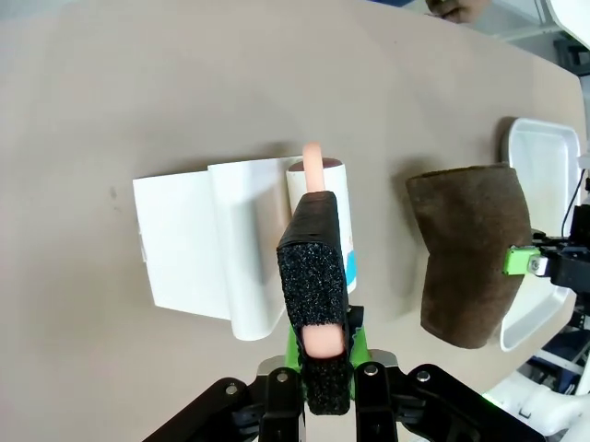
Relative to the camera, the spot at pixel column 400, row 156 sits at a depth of 329 mm.
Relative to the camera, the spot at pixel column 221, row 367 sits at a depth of 286 mm.
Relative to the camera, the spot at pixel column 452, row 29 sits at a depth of 340 mm.
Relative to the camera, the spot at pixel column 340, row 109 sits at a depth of 296 mm.
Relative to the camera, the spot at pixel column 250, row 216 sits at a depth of 185 mm.
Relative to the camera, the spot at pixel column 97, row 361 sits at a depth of 239 mm.
